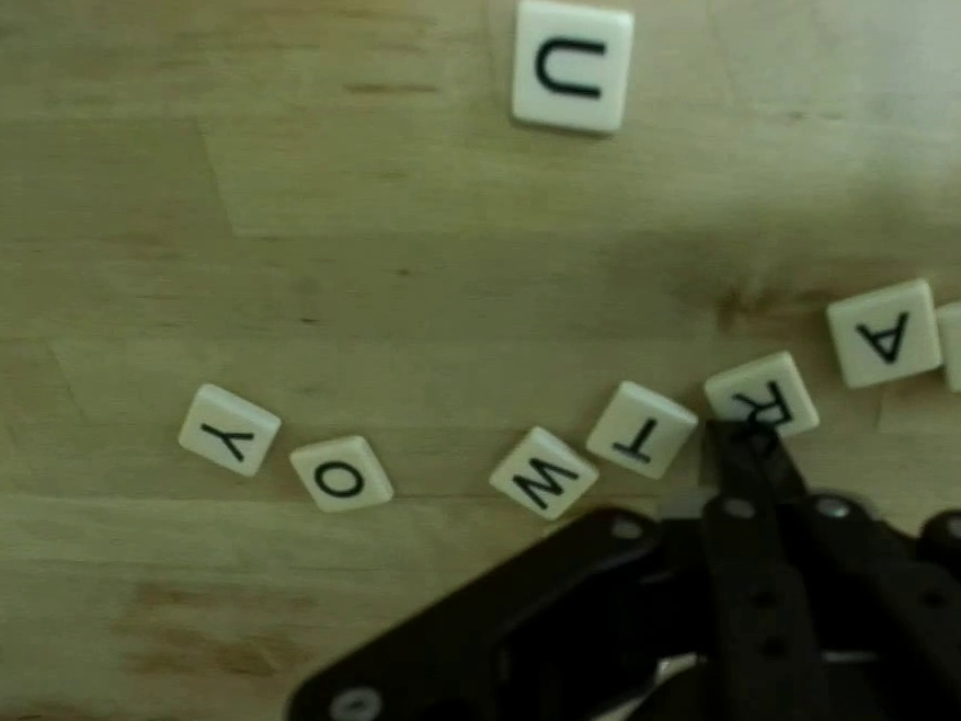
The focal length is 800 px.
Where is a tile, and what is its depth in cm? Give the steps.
Pixel: (882, 320)
Opposite edges: (836, 347), (934, 321)
Size in pixels = √((934 − 836)² + (347 − 321)²) = 101 px
Physical size ≈ 1.8 cm
Distance = focal length × physical size ÷ size in pixels = 800 × 1.8 ÷ 101 = 14.3 cm
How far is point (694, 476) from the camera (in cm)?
18.3
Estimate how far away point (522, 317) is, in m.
0.164
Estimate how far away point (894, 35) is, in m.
0.128
